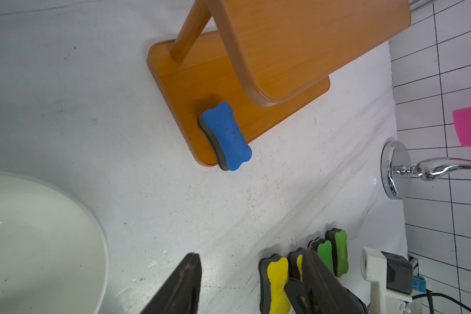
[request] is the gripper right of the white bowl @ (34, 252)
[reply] Yes.
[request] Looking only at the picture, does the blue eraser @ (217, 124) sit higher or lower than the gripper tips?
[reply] Higher.
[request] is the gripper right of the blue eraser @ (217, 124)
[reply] Yes.
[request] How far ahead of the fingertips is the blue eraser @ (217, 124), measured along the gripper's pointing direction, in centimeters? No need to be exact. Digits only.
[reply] 14
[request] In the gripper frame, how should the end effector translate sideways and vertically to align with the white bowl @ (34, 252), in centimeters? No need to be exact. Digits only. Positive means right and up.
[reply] -16, -5
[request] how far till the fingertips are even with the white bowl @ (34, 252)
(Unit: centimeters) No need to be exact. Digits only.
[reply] 4
